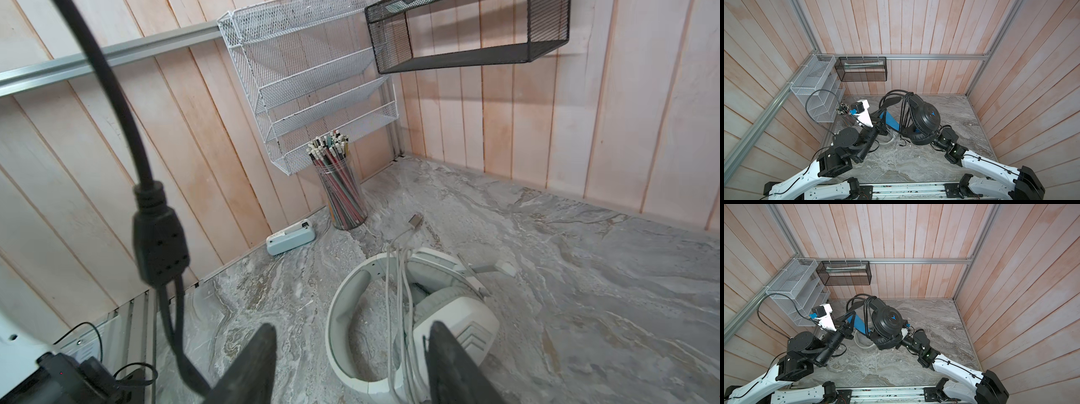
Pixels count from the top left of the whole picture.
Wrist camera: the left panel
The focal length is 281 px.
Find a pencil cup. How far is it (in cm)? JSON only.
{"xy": [343, 196], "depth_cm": 58.8}
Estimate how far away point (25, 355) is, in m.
0.291
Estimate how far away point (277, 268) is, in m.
0.573
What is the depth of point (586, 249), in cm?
41.4
